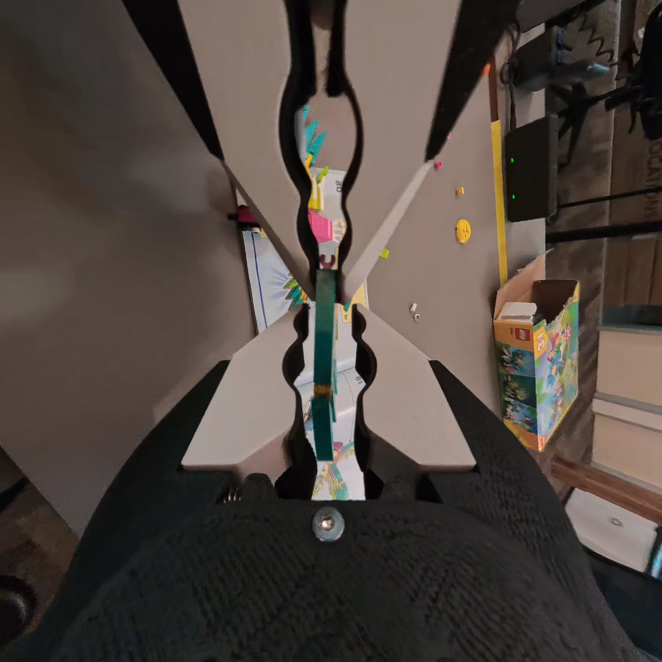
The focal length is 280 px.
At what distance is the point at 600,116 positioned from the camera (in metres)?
2.424

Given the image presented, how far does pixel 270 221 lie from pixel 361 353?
0.057 metres

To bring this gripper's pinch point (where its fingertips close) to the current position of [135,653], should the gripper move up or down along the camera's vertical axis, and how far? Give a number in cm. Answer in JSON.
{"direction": "down", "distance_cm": 5.7}

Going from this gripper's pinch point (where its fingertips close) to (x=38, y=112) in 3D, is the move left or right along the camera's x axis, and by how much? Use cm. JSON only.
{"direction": "left", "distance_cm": 16.1}

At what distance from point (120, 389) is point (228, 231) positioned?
0.137 meters

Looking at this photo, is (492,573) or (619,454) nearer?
(492,573)

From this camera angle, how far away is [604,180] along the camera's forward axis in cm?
268.5

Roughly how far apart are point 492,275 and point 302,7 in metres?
0.464

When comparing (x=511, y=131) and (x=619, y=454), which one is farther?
(x=619, y=454)

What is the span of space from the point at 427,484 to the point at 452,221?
1.261ft

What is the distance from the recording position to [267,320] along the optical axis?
0.241m

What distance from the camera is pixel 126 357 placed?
190 mm

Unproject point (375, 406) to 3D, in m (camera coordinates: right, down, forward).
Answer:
(0.013, 0.021, 0.078)

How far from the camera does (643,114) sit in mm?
1465

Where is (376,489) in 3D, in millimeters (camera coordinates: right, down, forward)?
(55, 192, 337)

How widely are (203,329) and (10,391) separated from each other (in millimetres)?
109

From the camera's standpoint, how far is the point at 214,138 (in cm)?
8.0

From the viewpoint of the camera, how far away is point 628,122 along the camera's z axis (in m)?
2.521

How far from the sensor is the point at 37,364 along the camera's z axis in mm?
166

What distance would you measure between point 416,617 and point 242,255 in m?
0.228

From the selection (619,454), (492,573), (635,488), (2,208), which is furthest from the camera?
(619,454)

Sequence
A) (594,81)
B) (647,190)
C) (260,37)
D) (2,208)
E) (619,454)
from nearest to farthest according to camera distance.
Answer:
(260,37) < (2,208) < (647,190) < (594,81) < (619,454)

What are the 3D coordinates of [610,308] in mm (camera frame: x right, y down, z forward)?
(3178, -253, 3159)

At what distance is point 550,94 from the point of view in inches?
72.26

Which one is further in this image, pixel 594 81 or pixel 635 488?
pixel 635 488

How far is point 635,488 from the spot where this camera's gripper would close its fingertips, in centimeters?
384.9

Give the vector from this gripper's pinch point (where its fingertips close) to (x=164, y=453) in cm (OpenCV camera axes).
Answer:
(-3.9, 4.3, -8.7)
